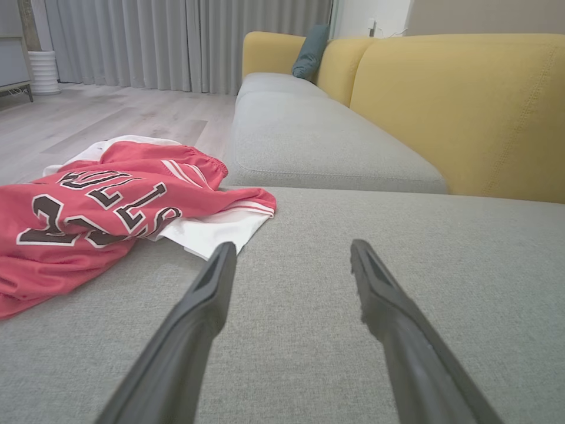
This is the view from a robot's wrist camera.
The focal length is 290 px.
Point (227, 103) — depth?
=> approximately 310.9 centimetres
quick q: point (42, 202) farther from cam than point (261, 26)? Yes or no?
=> no
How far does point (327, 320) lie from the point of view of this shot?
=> approximately 23.3 centimetres
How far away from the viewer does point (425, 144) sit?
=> approximately 87.7 centimetres
